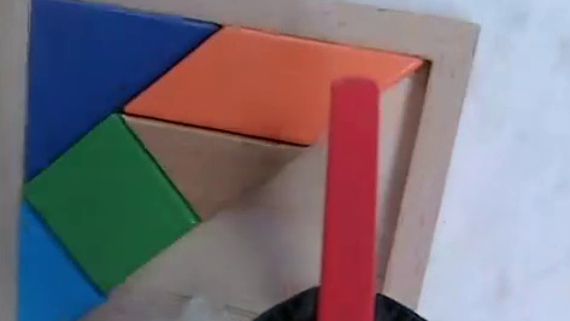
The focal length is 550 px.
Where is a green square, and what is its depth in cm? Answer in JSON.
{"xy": [106, 200], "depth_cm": 16.3}
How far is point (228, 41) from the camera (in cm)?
14.7
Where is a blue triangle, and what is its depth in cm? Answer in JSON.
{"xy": [98, 53], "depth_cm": 15.3}
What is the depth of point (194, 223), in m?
0.161
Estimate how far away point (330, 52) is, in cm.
14.5
